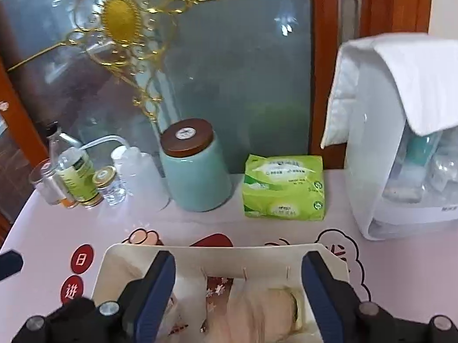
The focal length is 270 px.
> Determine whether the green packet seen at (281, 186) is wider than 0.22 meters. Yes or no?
No
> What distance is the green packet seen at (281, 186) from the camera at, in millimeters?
About 397 millimeters
